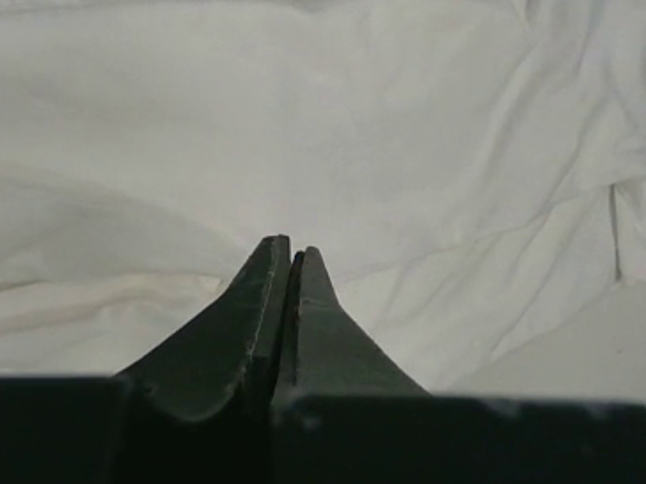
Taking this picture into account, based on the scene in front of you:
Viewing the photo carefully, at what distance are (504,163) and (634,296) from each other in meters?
0.166

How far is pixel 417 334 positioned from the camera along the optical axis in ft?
1.244

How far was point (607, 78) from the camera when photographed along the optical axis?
1.321ft

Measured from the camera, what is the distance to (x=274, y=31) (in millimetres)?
289

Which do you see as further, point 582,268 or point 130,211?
point 582,268

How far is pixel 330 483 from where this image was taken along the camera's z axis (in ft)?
0.104

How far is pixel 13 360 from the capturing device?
0.890 feet

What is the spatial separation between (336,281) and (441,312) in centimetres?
7.4

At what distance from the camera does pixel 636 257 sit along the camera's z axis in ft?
1.517

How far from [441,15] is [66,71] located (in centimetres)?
17.8

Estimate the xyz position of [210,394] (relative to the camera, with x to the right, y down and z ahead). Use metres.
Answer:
(-0.012, 0.016, 0.074)

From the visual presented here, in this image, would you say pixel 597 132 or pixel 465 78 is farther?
pixel 597 132

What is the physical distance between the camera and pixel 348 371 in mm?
82

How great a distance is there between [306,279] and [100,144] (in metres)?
0.174

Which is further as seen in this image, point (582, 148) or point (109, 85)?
point (582, 148)

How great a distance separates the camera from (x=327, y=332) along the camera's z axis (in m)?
0.096

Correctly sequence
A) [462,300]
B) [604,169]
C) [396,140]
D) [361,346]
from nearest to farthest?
[361,346], [396,140], [462,300], [604,169]

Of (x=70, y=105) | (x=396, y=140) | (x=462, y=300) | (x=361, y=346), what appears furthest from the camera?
(x=462, y=300)

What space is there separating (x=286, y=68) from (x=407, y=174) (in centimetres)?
8.7

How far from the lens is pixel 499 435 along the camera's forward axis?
0.108 ft

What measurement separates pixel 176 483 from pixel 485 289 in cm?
36.1

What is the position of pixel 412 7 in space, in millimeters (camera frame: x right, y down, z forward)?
(42, -111, 321)

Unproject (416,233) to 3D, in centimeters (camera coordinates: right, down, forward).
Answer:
(4.8, -0.5, 35.9)
